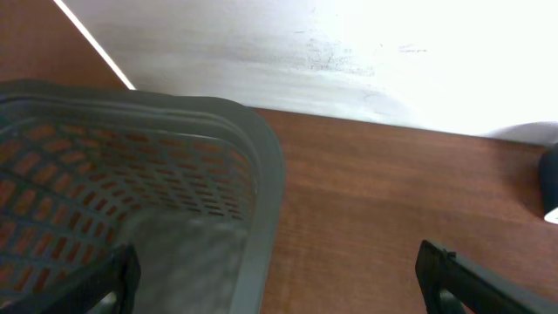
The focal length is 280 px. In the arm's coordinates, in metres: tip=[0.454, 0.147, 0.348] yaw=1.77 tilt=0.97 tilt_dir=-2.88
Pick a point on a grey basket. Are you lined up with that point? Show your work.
Grey basket: at (132, 165)
Spot straight below the gripper: (298, 302)
Offset right in the image ≈ -0.186 m
Offset up in the image ≈ 0.133 m
Image right, in the arm's axes = (cos(yaw), sin(yaw)) = (cos(1.77), sin(1.77)) = (-0.198, 0.980)
Image up, in the arm's axes = (-sin(yaw), cos(yaw)) = (-0.980, -0.198)
Move = offset right × image right + offset up × image up = -0.186 × (-0.198, 0.980) + 0.133 × (-0.980, -0.198) = (-0.094, -0.209) m
New position = tip + move = (0.454, 0.147) + (-0.094, -0.209) = (0.360, -0.062) m
Length of the move = √((-0.094)² + (-0.209)²) = 0.229 m
Lined up (within 0.02 m)? 0.229 ≥ 0.02, so no
